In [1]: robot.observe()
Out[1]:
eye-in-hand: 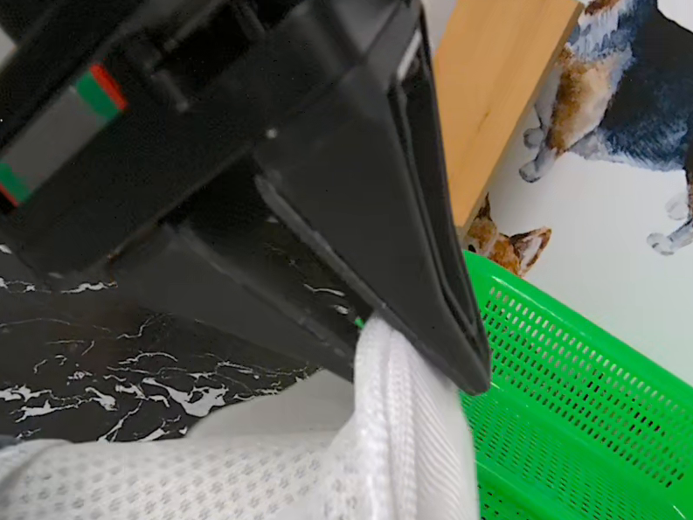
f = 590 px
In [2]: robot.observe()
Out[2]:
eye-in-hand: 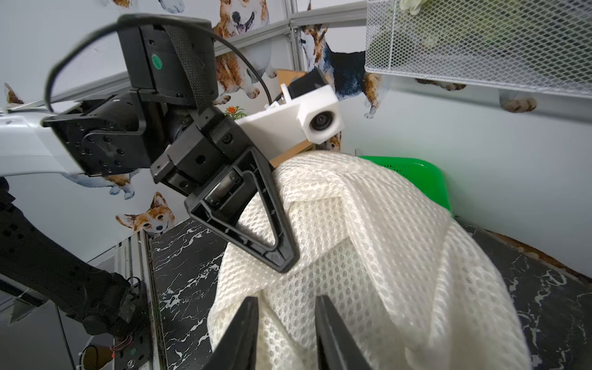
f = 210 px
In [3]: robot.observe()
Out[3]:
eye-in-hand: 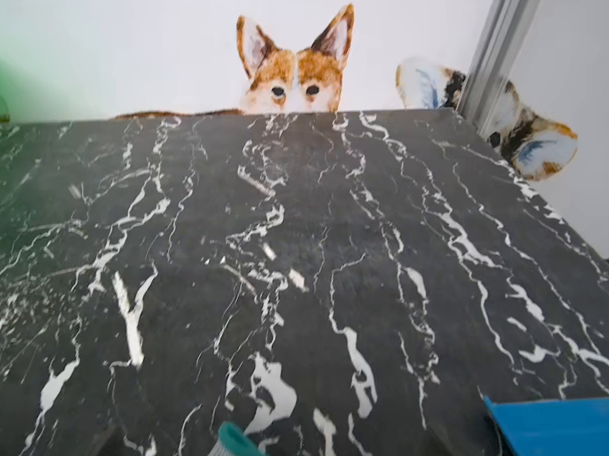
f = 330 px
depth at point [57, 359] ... 18 cm
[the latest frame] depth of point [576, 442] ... 17 cm
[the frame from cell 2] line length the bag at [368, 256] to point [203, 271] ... 55 cm
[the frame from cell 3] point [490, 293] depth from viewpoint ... 25 cm
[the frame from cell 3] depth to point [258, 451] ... 15 cm
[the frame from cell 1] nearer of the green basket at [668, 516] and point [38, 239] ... point [38, 239]
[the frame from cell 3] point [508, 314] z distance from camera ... 24 cm
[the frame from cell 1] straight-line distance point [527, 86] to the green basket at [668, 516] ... 42 cm
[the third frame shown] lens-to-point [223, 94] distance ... 47 cm
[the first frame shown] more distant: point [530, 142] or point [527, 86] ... point [530, 142]
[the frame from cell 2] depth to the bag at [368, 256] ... 10 cm
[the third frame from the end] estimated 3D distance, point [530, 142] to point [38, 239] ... 71 cm
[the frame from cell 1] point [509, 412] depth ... 54 cm
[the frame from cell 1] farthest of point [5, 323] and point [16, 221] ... point [5, 323]
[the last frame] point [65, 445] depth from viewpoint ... 15 cm
